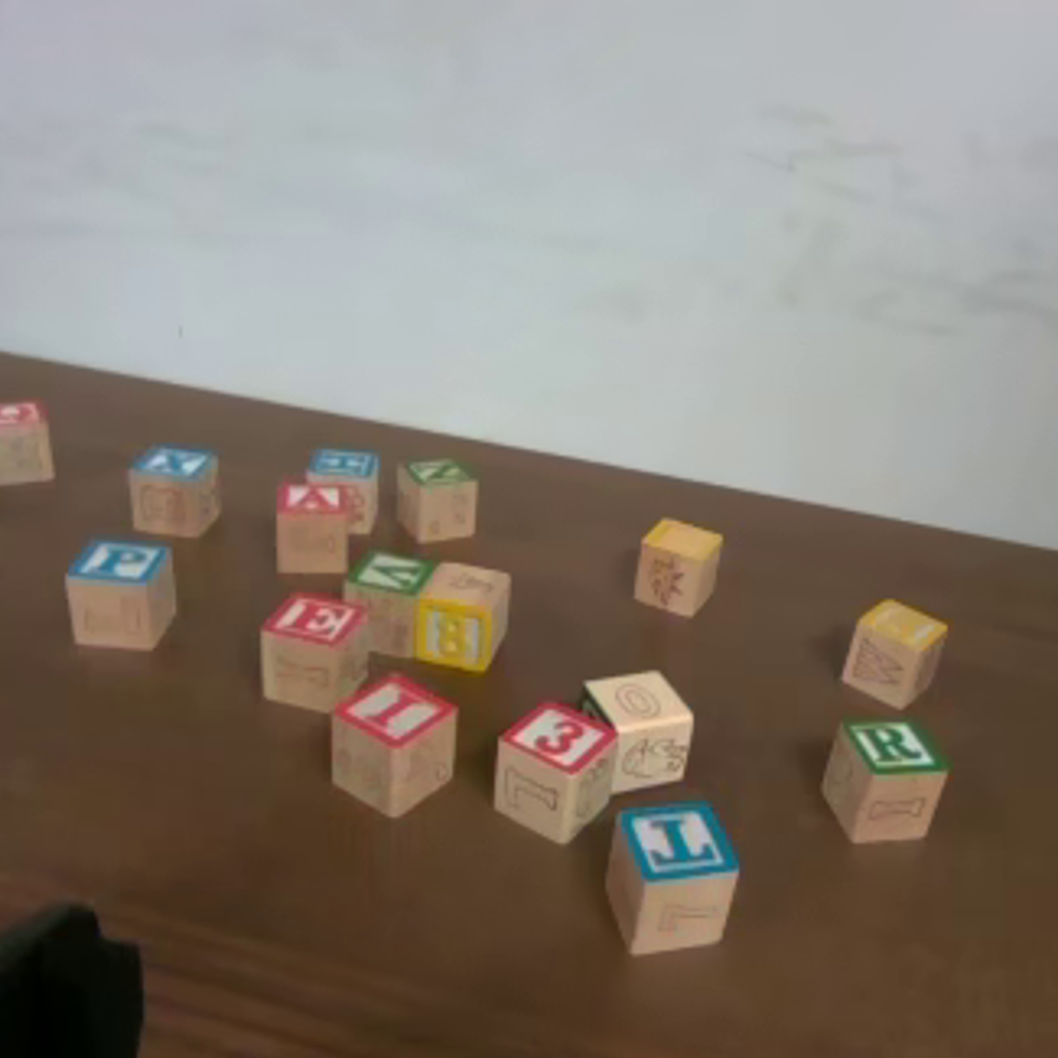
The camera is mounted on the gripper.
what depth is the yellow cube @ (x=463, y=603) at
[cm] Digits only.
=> 42.0
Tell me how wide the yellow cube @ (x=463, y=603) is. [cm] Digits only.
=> 3.5
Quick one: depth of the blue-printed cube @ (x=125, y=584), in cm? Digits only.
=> 39.6
